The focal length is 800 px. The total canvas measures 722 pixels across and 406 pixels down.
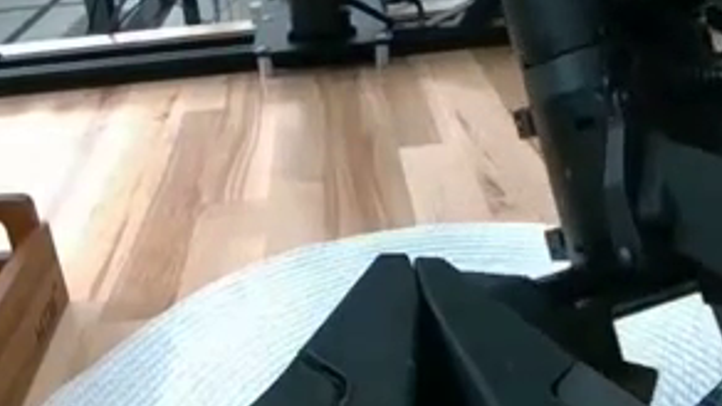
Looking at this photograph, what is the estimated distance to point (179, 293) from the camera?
421 mm

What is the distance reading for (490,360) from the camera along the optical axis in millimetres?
75

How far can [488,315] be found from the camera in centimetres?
8.4

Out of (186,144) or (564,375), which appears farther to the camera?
(186,144)

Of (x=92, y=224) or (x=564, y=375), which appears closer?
(x=564, y=375)

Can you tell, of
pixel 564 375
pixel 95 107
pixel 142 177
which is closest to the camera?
pixel 564 375

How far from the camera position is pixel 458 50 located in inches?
29.40

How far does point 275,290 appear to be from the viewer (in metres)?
0.413

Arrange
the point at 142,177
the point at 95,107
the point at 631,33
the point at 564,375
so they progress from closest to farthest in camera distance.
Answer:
the point at 564,375
the point at 631,33
the point at 142,177
the point at 95,107

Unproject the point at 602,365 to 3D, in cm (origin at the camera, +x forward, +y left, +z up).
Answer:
(21.9, -6.5, -4.4)

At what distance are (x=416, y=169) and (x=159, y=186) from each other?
173 millimetres

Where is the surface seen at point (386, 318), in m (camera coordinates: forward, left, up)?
(0.083, -0.003, -0.012)

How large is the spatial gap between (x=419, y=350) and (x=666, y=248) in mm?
144

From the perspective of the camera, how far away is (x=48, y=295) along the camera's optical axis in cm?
39.9

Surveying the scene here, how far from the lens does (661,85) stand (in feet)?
0.708

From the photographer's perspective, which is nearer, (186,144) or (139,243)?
(139,243)

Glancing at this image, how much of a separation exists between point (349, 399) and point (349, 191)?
1.445 ft

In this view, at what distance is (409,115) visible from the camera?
2.020ft

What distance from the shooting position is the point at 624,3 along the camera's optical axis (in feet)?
0.706

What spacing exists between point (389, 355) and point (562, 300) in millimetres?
155

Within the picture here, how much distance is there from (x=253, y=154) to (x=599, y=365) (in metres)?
0.389

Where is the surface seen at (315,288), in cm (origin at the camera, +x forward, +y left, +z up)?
(41.2, 2.3, -4.3)

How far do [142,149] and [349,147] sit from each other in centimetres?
16.0
